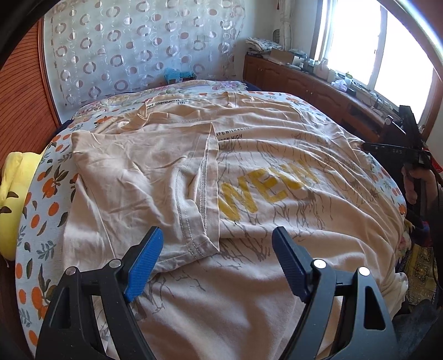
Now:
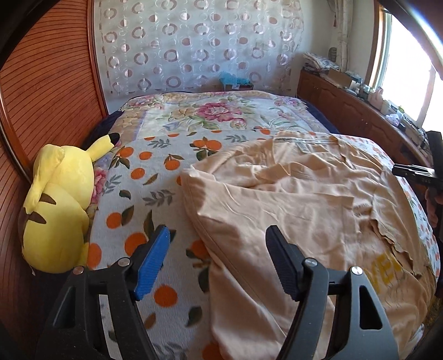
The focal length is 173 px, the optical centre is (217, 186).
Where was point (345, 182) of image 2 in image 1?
[217, 118]
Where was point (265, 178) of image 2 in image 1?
[129, 127]
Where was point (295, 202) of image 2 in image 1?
[146, 136]
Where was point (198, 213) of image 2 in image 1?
[73, 152]
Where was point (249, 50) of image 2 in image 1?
[191, 44]
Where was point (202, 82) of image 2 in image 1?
[148, 81]
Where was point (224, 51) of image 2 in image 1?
[166, 48]
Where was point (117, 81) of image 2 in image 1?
[69, 93]
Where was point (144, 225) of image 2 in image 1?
[54, 173]
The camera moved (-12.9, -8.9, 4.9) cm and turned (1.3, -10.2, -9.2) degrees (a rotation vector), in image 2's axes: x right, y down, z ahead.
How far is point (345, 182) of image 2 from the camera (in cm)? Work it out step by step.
Match in image 1: (217, 118)
Lens distortion: too large to triangulate
Depth by eye ≈ 20.4 cm
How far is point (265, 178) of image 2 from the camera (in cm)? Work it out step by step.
Match in image 1: (129, 127)
Lens distortion: too large to triangulate
Depth by eye ≈ 19.1 cm
